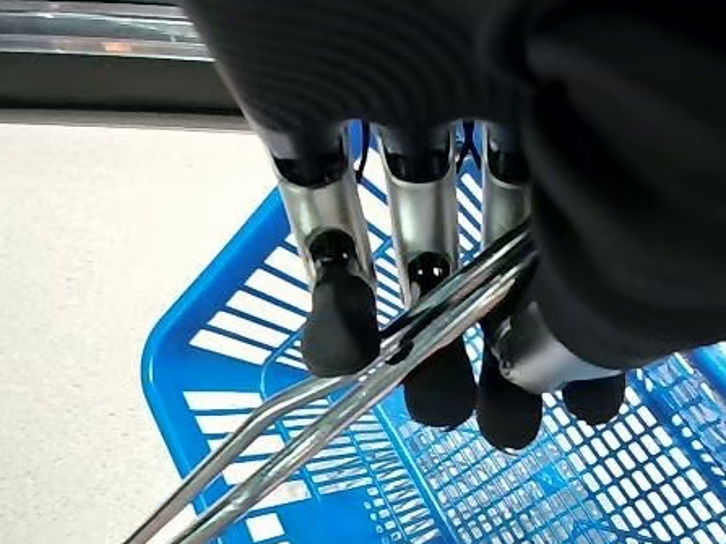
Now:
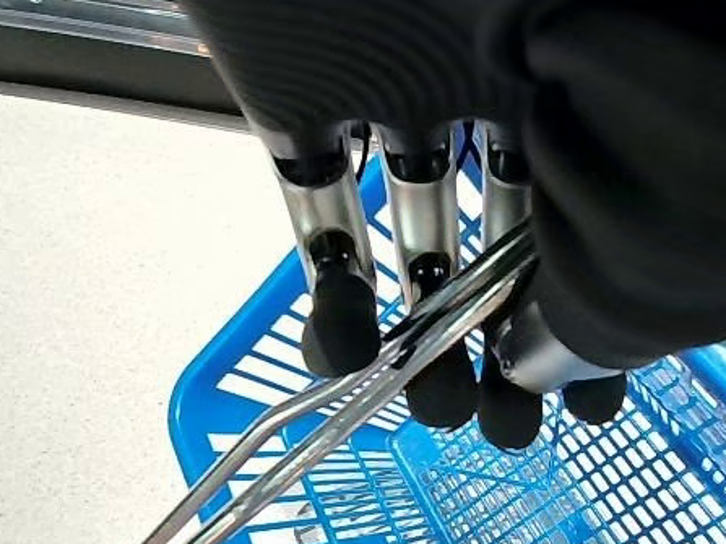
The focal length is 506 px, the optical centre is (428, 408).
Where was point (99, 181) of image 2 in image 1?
out of view
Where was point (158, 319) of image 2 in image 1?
[72, 330]
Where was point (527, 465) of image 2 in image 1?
hidden
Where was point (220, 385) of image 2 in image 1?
moved
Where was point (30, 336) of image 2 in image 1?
out of view
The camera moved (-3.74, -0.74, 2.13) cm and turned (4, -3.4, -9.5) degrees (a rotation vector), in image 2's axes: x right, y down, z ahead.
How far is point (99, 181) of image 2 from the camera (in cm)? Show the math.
Match in image 1: out of view, so can't triangulate
Estimated depth ≈ 58.3 cm
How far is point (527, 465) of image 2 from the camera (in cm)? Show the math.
Match in image 1: hidden, so can't triangulate
Estimated depth ≈ 41.7 cm
